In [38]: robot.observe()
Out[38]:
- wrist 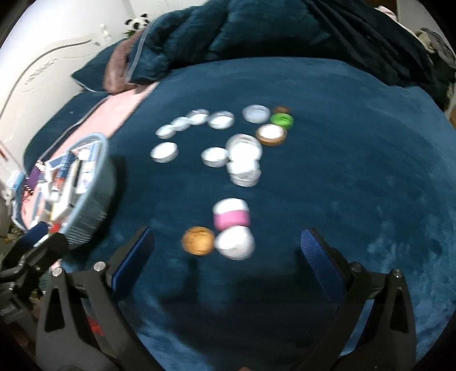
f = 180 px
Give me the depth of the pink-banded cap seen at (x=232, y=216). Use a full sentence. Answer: From the viewpoint of this photo, the pink-banded cap seen at (x=232, y=216) is 16.6 centimeters away.
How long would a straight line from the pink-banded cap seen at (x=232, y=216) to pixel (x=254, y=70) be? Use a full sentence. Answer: Between the pink-banded cap seen at (x=232, y=216) and pixel (x=254, y=70), the distance is 44.7 centimeters.
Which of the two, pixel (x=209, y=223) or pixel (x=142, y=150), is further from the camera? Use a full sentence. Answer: When pixel (x=209, y=223) and pixel (x=142, y=150) are compared by camera distance, the farther is pixel (x=142, y=150).
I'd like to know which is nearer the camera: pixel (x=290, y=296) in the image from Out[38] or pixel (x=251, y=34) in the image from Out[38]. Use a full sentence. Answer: When pixel (x=290, y=296) in the image from Out[38] and pixel (x=251, y=34) in the image from Out[38] are compared by distance to the camera, the closer is pixel (x=290, y=296) in the image from Out[38].
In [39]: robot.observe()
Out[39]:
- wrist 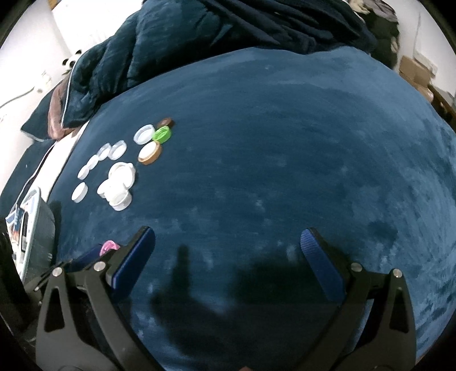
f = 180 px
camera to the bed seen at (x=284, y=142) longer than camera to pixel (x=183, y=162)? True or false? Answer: false
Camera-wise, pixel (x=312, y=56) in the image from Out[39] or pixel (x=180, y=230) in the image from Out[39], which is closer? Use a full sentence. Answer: Of pixel (x=180, y=230) in the image from Out[39] and pixel (x=312, y=56) in the image from Out[39], the one nearer the lens is pixel (x=180, y=230) in the image from Out[39].
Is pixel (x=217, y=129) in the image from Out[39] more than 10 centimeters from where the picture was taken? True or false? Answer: true
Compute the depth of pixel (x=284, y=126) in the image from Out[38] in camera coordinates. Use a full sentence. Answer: In camera coordinates, pixel (x=284, y=126) in the image from Out[38] has a depth of 25.1 centimeters.
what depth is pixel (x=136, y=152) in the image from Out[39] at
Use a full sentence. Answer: The camera is separated from pixel (x=136, y=152) in the image from Out[39] by 27.0 centimeters.
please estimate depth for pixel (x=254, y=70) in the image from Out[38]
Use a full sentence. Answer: Along the camera's viewing axis, pixel (x=254, y=70) in the image from Out[38] is 42.8 centimeters out.
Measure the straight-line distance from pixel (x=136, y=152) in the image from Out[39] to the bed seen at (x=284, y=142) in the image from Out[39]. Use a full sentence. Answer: A straight line from pixel (x=136, y=152) in the image from Out[39] to the bed seen at (x=284, y=142) in the image from Out[39] would be 23.5 centimeters long.
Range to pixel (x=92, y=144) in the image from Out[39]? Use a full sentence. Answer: The camera depth at pixel (x=92, y=144) in the image from Out[39] is 37.9 centimeters.
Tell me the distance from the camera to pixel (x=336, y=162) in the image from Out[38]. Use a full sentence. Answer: Measured from the camera, pixel (x=336, y=162) in the image from Out[38] is 19.4 centimeters away.
